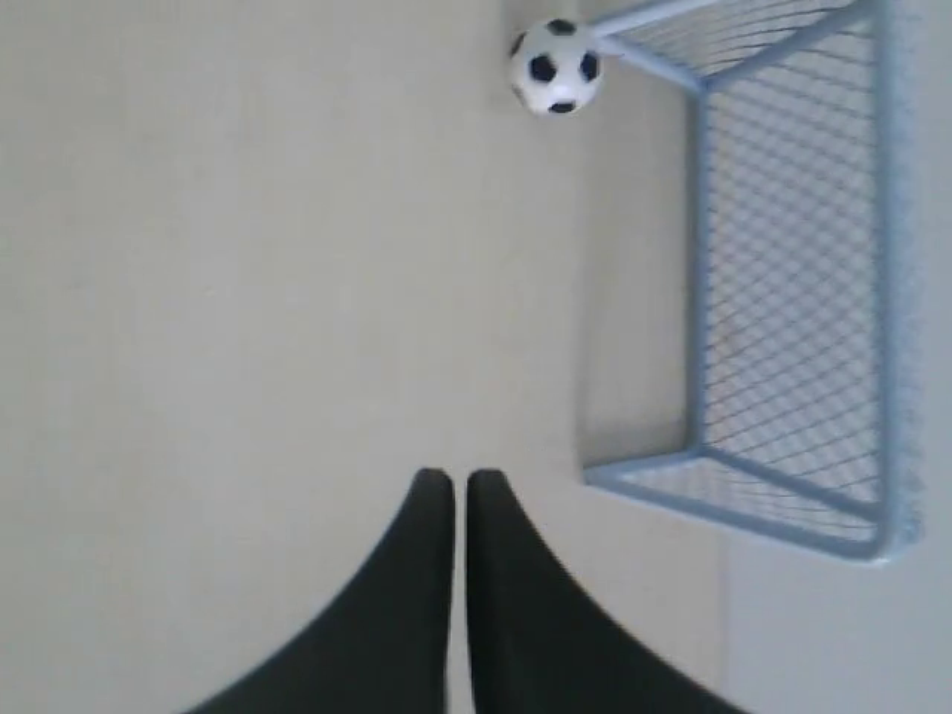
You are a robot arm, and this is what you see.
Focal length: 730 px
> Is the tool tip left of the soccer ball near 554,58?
yes
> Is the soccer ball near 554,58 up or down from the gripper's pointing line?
up
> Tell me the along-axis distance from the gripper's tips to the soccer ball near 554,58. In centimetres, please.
20.9 centimetres
